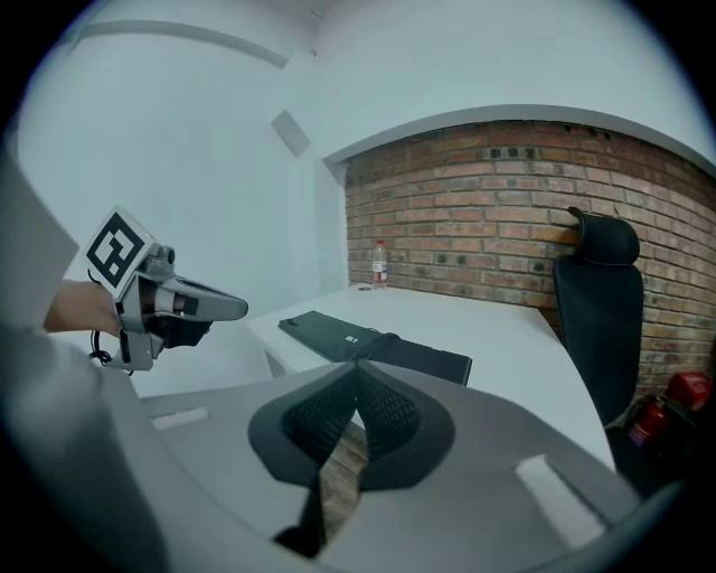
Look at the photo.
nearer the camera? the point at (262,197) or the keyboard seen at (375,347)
The keyboard seen at (375,347).
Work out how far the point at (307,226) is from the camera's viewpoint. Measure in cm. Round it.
81cm.
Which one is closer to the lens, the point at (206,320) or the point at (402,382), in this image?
The point at (402,382).
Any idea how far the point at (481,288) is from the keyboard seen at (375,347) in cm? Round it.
51cm.
